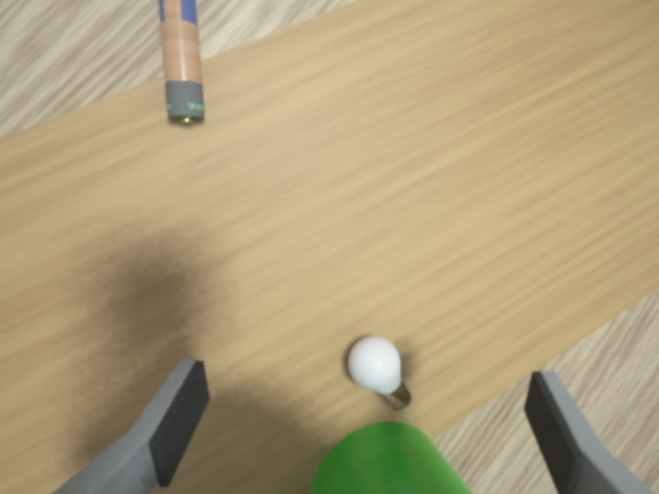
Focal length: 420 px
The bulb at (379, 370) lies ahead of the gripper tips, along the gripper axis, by 54 mm.
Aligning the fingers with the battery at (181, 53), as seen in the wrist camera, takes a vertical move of 90 mm up.
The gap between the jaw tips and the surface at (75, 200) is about 141 mm.
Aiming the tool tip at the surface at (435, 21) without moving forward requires 31 mm right and 104 mm up.
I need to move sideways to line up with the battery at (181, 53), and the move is 75 mm left.
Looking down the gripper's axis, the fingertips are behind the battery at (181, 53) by 82 mm.
